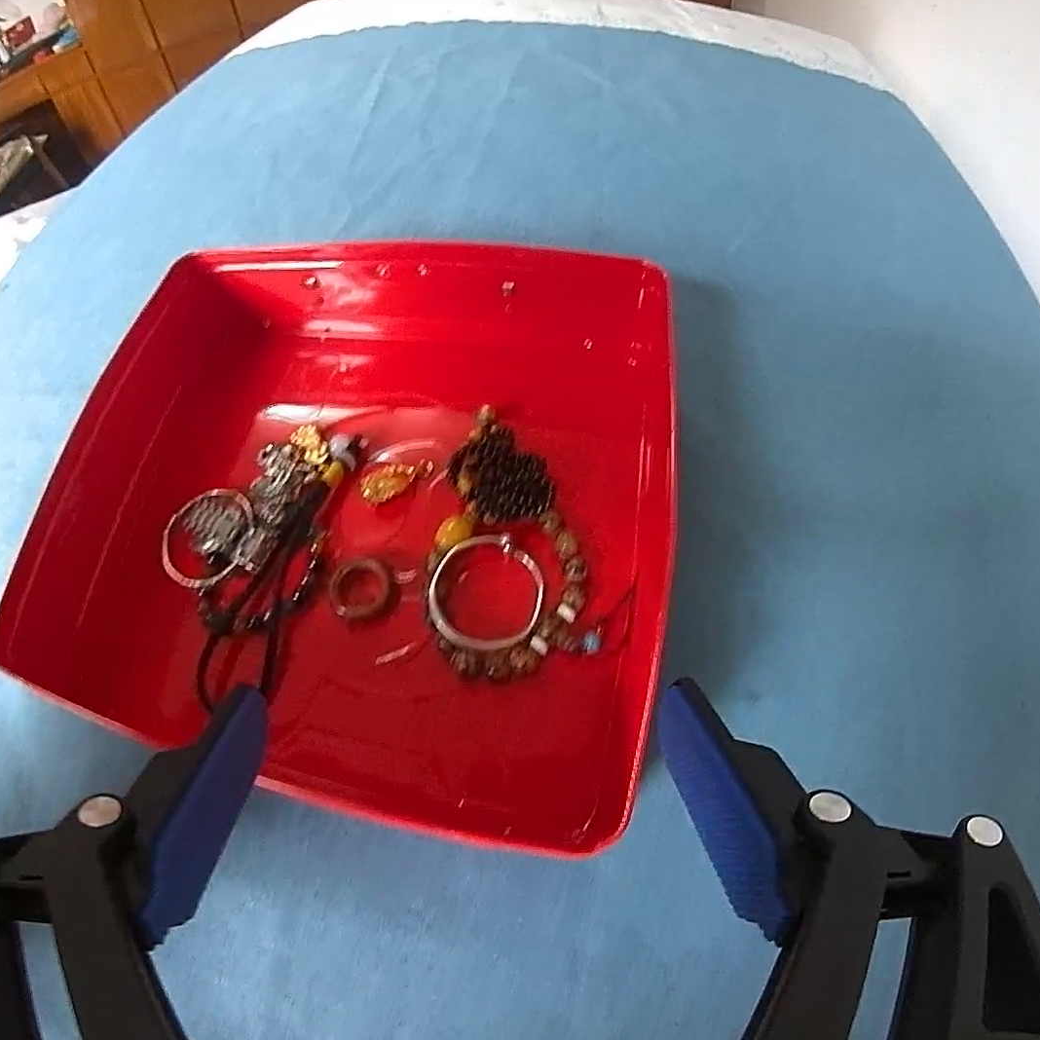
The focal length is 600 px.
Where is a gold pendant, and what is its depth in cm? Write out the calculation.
Location: (384, 481)
Edge pixels: (361, 494), (428, 460)
Size in pixels = sqrt((428 - 361)^2 + (494 - 460)^2) = 75 px
Physical size ≈ 3.4 cm
Depth = focal length * physical size / size in pixels = 600 * 3.4 / 75 = 27.2 cm
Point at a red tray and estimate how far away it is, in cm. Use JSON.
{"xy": [390, 340], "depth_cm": 30.7}
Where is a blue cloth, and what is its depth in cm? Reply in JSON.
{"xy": [903, 586], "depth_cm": 22.2}
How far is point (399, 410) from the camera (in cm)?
28.8
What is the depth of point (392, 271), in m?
0.265
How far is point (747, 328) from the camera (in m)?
0.294
